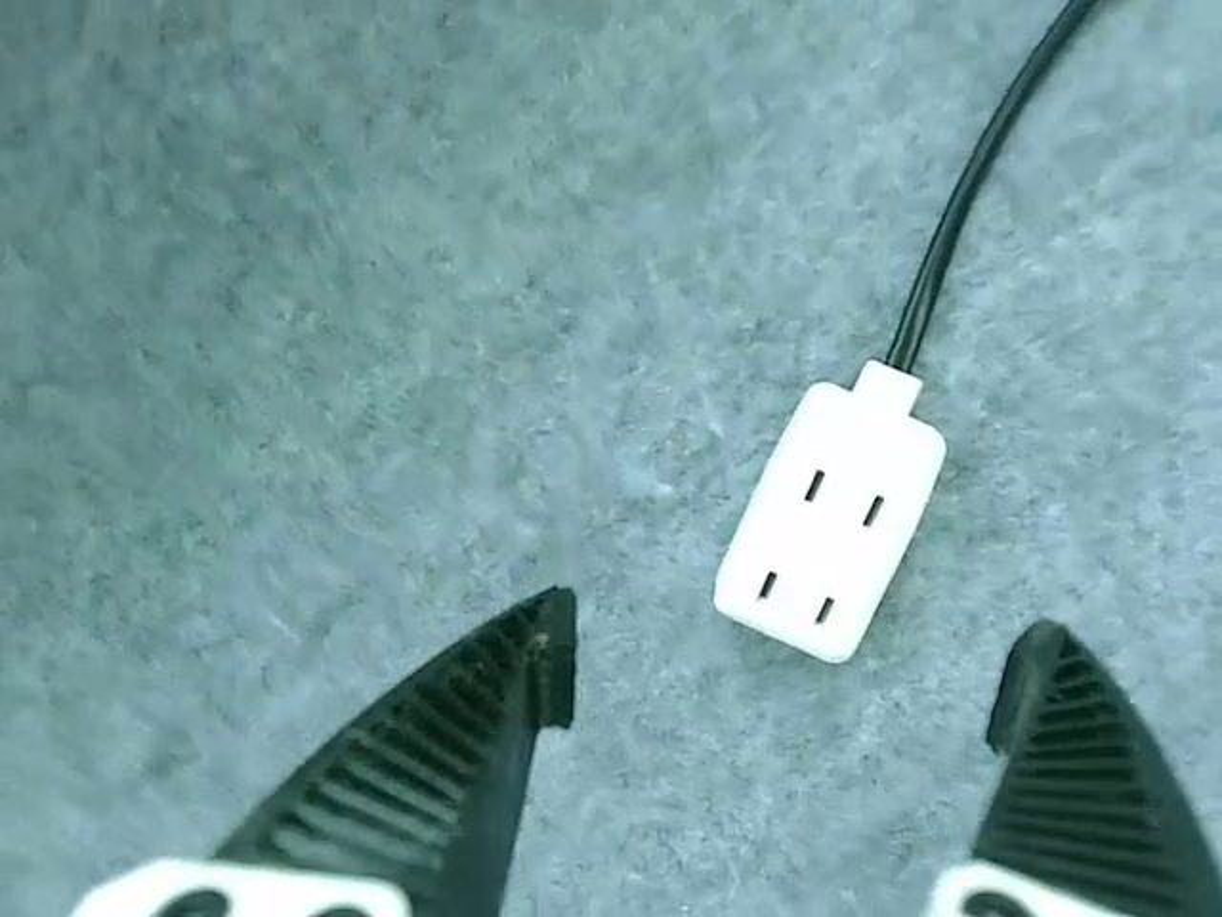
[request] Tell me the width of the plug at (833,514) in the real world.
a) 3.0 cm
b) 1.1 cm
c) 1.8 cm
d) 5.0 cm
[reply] a
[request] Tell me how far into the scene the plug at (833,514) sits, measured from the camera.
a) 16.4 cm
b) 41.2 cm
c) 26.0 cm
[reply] a
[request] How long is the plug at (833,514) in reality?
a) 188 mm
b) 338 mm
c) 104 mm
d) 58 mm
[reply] d
